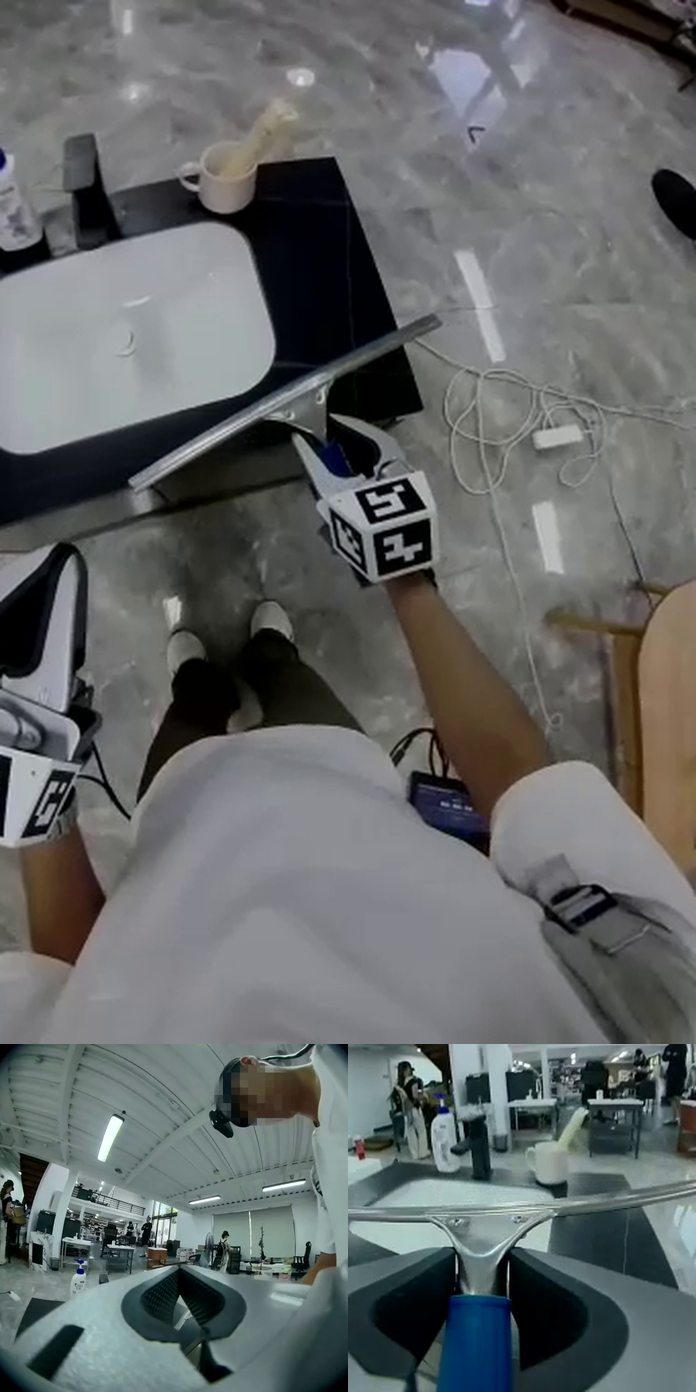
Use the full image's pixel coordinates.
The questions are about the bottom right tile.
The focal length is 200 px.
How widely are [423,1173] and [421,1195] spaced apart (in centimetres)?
14.1

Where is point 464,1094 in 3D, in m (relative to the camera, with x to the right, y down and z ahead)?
(-1.029, -2.233, 3.118)

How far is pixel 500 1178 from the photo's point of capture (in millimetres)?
572

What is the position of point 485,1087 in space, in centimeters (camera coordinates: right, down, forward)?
(-55.9, -213.7, 283.9)

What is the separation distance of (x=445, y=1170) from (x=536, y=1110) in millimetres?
2453

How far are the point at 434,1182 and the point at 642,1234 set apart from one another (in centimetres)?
53.5

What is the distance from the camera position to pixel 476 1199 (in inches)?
19.73

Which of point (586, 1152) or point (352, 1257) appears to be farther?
point (586, 1152)

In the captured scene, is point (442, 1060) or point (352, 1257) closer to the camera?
point (352, 1257)

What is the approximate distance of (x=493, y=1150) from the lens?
304.1cm

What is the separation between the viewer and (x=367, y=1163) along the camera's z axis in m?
1.28

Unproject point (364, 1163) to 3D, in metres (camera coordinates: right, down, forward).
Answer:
(-1.250, -0.367, 1.282)

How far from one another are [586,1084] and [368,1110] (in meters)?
5.30

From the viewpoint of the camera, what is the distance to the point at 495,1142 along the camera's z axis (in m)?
3.02

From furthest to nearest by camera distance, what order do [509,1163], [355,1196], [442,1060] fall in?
[442,1060] > [509,1163] > [355,1196]

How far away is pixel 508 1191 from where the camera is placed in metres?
0.52

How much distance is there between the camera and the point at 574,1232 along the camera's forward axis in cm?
36.8

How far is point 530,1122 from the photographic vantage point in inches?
124.92

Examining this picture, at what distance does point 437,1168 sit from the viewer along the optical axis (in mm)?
652

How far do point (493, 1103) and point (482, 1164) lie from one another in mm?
2798

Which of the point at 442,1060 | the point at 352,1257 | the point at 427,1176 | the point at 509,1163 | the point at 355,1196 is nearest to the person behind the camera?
the point at 352,1257

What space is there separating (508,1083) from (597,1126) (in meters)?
1.59

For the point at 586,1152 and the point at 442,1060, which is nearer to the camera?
the point at 586,1152
